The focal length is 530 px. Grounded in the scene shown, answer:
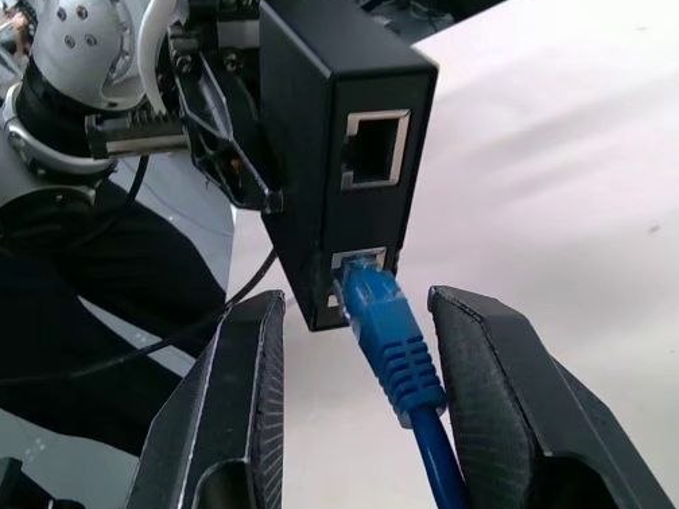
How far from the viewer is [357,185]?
0.10 metres

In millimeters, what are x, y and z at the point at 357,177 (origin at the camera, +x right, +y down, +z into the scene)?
(3, -15, 104)

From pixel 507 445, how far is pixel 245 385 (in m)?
0.03

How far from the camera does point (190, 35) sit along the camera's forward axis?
0.14m

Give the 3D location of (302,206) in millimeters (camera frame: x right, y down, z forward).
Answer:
(-8, -10, 116)

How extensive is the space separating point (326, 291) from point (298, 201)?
2.1 centimetres

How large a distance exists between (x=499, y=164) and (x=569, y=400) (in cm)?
29.3

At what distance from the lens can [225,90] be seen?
135 mm

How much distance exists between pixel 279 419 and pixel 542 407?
0.04 metres

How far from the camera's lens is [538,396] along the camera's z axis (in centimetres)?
6.4

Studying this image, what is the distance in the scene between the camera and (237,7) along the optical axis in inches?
5.61

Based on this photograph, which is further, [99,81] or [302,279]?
[99,81]

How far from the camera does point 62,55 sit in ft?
0.73

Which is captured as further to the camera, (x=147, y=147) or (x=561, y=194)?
(x=561, y=194)

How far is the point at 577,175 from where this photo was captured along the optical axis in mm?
302

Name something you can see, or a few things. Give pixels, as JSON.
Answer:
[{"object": "blue Ethernet cable", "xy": [392, 342]}]

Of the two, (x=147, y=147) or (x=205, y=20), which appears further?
(x=147, y=147)

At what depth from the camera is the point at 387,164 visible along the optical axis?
4.08 inches
